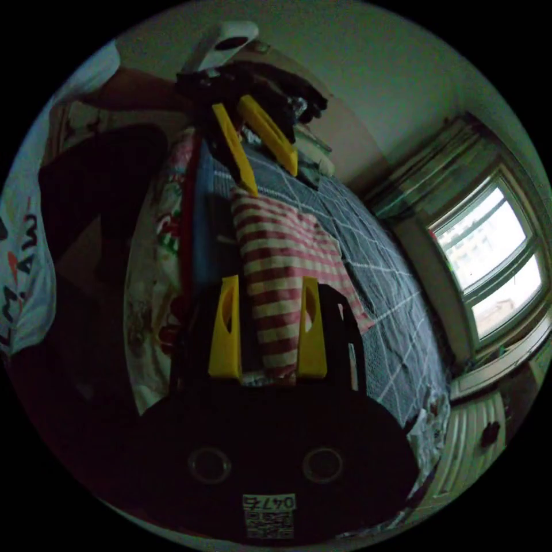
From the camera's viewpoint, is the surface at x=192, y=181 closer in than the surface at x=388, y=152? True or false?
True

